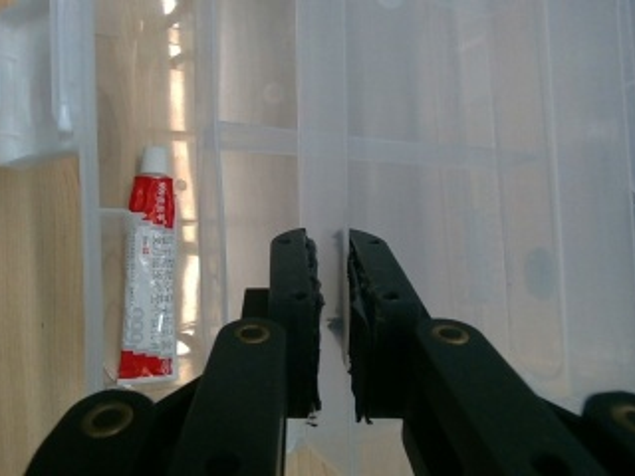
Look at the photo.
What is the distance between the small red-and-white tube @ column 147, row 276 and the spot at pixel column 36, row 439, measured point to point? A rough figure will do.
Approximately 4 in.

How much more remote from the camera is the small red-and-white tube @ column 147, row 276 than the inner tray @ column 318, row 149? A rough figure will do.
by 4 in

From the inner tray @ column 318, row 149, how far is the spot at pixel column 376, row 354? A rough figure will do.
That's roughly 3 in.

Distance of the spot at pixel column 36, row 439 from the lens? A rough figure will do.
Estimated at 8 in.

If you measured straight from the spot at pixel column 44, row 227 to the spot at pixel column 366, row 292 with a ruler, what would you get? A rough figure will do.
Just about 8 in.

